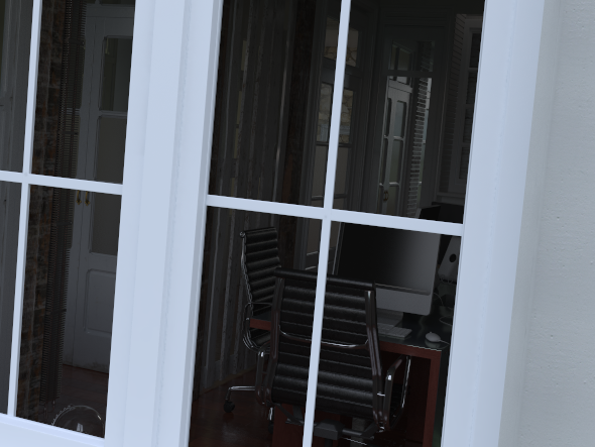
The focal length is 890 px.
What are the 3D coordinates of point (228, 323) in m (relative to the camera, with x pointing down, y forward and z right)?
(0.62, 5.54, -0.43)

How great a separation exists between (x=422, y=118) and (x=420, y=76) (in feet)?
5.80

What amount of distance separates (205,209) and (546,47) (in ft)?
2.48

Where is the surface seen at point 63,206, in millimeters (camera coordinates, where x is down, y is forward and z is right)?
(-75, 3901, -1027)

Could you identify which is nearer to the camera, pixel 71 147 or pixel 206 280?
pixel 71 147

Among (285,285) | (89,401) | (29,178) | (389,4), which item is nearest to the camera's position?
(29,178)

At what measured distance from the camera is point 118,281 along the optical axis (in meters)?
1.92

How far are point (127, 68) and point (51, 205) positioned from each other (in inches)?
68.7

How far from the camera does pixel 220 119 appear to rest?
503 cm

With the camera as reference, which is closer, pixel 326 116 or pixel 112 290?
pixel 112 290

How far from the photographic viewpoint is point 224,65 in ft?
16.4

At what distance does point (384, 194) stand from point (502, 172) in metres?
6.77

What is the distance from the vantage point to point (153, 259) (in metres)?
1.87

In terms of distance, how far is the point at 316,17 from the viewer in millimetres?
6167

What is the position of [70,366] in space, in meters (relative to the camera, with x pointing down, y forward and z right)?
(0.90, 5.62, -1.43)

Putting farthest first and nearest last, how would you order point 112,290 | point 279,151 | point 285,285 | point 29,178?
1. point 279,151
2. point 112,290
3. point 285,285
4. point 29,178

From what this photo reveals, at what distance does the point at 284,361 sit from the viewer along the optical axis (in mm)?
3754

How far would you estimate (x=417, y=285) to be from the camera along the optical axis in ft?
13.3

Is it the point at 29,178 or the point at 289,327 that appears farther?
the point at 289,327

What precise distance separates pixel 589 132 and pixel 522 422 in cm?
56

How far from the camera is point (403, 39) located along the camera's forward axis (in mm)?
7387

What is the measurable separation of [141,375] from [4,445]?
43cm

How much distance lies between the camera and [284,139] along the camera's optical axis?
6024 mm
